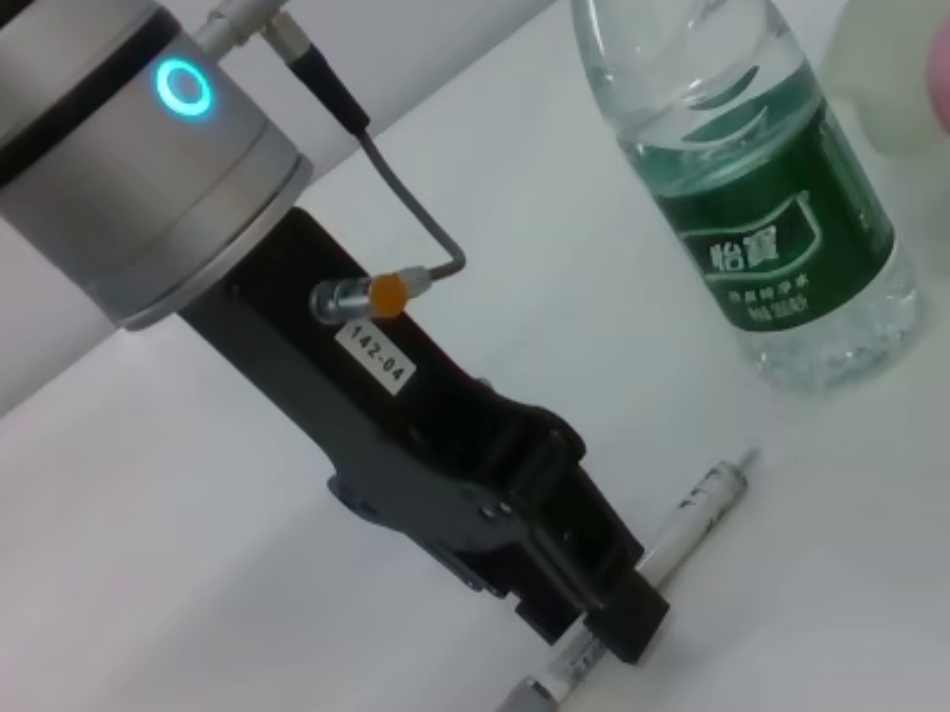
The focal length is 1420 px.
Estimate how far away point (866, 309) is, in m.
0.431
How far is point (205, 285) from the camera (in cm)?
30.2
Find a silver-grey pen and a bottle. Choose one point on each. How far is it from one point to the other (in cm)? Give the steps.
Silver-grey pen: pixel (694, 513), depth ≈ 42.0 cm
Bottle: pixel (741, 184), depth ≈ 40.4 cm
Gap in the image plane ≈ 9.7 cm
Depth gap = 42.0 − 40.4 = 1.6 cm
Straight-line distance = √(gap in the image plane² + depth gap²) = √(9.7² + 1.6²) = 9.8 cm
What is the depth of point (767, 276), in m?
0.419
